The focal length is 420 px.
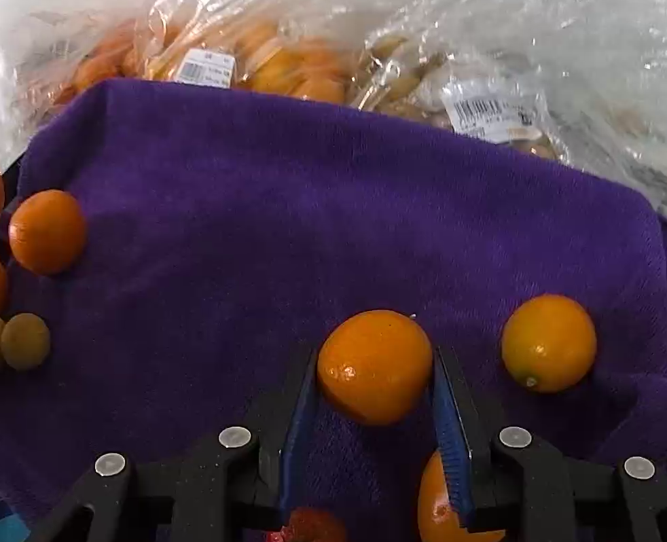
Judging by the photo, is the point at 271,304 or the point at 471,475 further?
the point at 271,304

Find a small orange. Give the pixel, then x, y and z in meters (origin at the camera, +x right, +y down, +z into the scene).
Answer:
(374, 365), at (0.010, 0.024, 0.104)

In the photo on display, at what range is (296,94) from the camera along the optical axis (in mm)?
223

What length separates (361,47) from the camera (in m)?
0.236

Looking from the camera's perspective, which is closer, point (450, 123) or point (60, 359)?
point (60, 359)

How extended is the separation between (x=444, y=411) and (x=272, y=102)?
0.545 feet

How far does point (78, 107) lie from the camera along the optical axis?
22.2cm

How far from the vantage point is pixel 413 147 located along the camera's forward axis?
17.8 cm

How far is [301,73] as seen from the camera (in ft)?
0.739

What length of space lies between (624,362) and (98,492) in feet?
0.496

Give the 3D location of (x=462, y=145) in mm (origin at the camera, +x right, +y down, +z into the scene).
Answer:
(55, -54, 169)

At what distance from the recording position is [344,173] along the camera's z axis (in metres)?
0.196

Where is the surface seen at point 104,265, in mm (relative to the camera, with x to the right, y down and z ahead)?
(-111, -1, 181)

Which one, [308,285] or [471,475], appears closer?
[471,475]

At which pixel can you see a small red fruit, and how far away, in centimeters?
(310, 540), 9.8 centimeters

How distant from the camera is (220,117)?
0.209m

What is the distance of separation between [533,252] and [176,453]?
0.533 feet

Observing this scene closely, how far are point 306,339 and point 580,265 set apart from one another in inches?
4.60

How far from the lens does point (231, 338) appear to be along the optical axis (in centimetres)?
15.7
